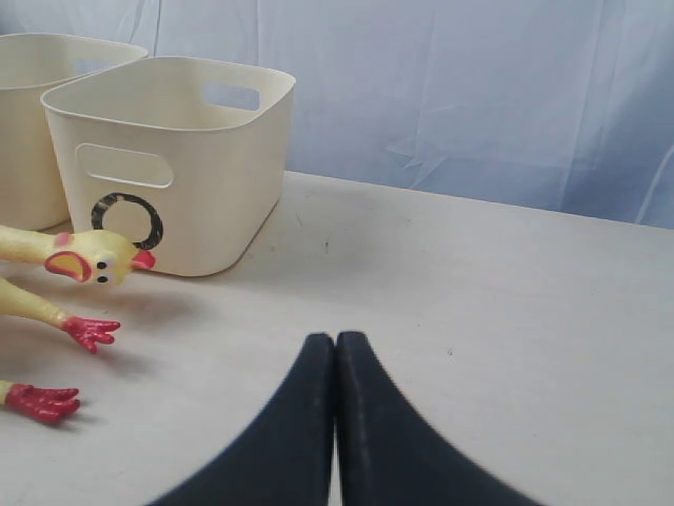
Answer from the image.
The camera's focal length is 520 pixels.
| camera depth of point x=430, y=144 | 79.0 centimeters. |
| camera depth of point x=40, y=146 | 47.2 centimeters. |
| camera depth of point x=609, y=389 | 39.2 centimeters. |
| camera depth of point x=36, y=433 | 31.6 centimeters. |
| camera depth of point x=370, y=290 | 48.0 centimeters. |
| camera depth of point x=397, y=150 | 80.5 centimeters. |
